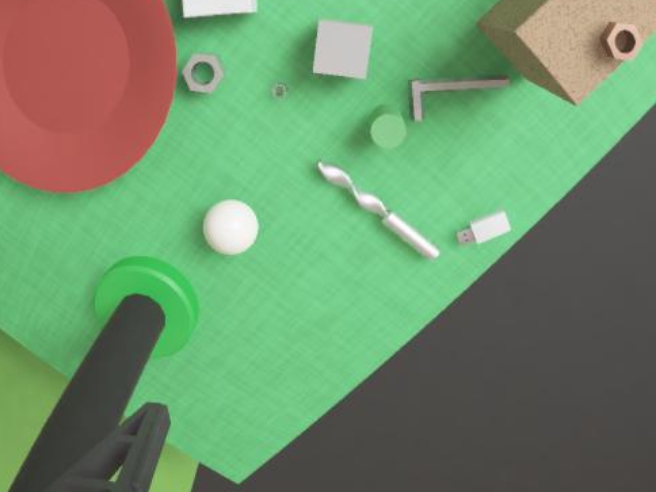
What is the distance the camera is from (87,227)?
1.389ft

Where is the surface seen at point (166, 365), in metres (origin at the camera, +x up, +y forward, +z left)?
(-0.108, 0.481, 0.147)

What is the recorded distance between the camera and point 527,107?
1.211ft

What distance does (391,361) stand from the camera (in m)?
1.380

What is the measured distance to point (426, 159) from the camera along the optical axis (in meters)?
0.390

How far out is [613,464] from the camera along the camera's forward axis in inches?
60.79

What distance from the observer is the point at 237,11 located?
0.326 m

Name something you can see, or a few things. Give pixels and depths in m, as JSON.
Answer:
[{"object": "nut", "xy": [630, 44], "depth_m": 0.252}, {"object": "ball", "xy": [231, 227], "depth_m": 0.377}, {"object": "hex key", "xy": [449, 86], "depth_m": 0.358}, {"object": "box", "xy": [575, 15], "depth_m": 0.253}, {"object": "cylinder", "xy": [386, 126], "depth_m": 0.347}, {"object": "block", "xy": [342, 48], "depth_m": 0.327}]

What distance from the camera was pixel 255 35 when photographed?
1.170 feet

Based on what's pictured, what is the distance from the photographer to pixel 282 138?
38.8 cm

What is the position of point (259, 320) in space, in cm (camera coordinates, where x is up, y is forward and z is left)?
(-6.2, 45.5, 5.7)
